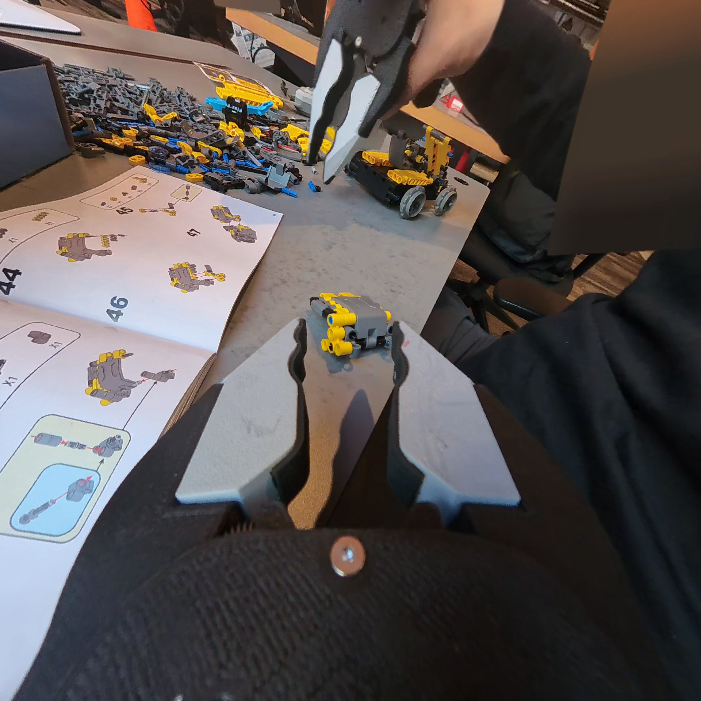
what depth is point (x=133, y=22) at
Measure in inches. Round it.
97 in
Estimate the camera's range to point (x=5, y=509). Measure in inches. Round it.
4 in
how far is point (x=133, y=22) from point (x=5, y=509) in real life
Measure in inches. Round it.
160 in
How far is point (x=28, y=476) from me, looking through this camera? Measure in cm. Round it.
9 cm
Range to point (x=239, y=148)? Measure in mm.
316 mm
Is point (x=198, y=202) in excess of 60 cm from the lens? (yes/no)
No
